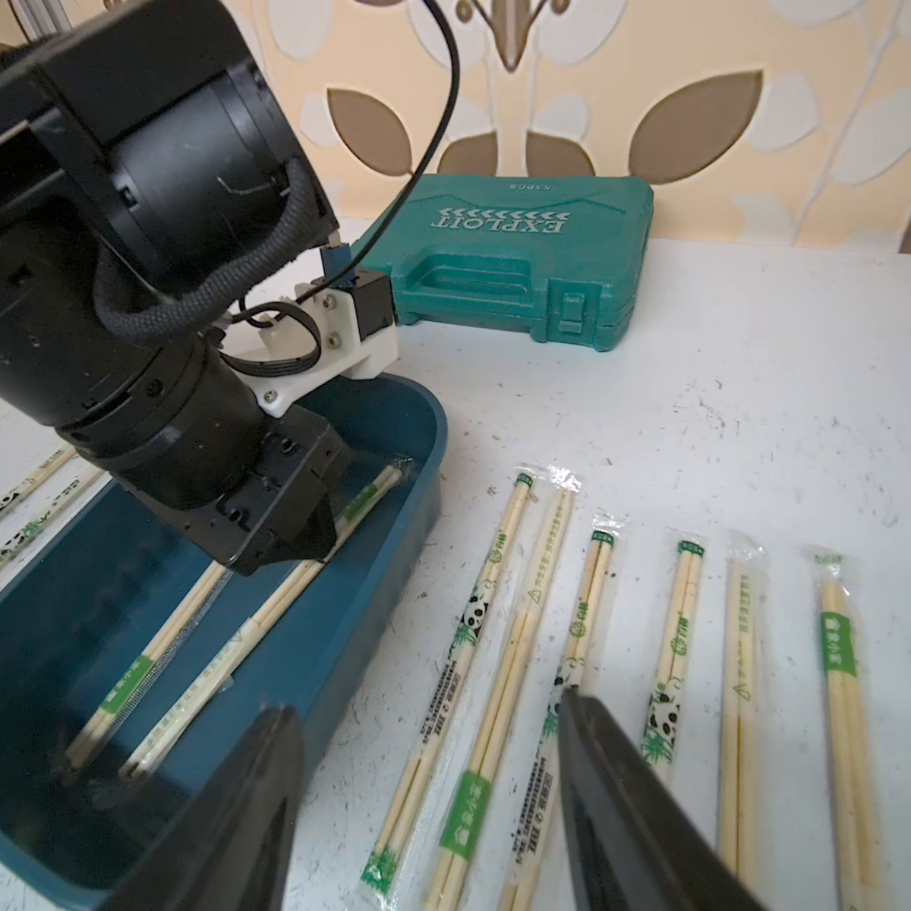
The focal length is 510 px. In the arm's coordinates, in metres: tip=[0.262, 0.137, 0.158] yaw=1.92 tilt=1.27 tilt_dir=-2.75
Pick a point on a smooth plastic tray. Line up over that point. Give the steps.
Smooth plastic tray: at (31, 669)
Going straight down, the gripper lands at: (474, 883)
Gap right in the image ≈ -0.213 m
Gap up in the image ≈ 0.078 m
Image right, in the arm's axes = (cos(yaw), sin(yaw)) = (cos(1.92), sin(1.92)) = (-0.342, 0.940)
Image up, in the arm's axes = (-sin(yaw), cos(yaw)) = (-0.940, -0.342)
Move = gap right × image right + gap up × image up = -0.213 × (-0.342, 0.940) + 0.078 × (-0.940, -0.342) = (0.000, -0.227) m
New position = tip + move = (0.262, 0.137) + (0.000, -0.227) = (0.262, -0.090) m
Length of the move = √(0.000² + (-0.227)²) = 0.227 m
Lined up before the move (within 0.02 m)? 0.227 ≥ 0.02, so no
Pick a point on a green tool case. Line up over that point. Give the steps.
Green tool case: at (517, 254)
Going straight down, the gripper lands at: (474, 883)
Gap right in the image ≈ 0.063 m
Gap up in the image ≈ 0.361 m
Image right, in the arm's axes = (cos(yaw), sin(yaw)) = (cos(1.92), sin(1.92)) = (-0.342, 0.940)
Image up, in the arm's axes = (-sin(yaw), cos(yaw)) = (-0.940, -0.342)
Move = gap right × image right + gap up × image up = 0.063 × (-0.342, 0.940) + 0.361 × (-0.940, -0.342) = (-0.361, -0.064) m
New position = tip + move = (0.262, 0.137) + (-0.361, -0.064) = (-0.099, 0.073) m
Length of the move = √((-0.361)² + (-0.064)²) = 0.367 m
Lined up before the move (within 0.02 m)? 0.367 ≥ 0.02, so no
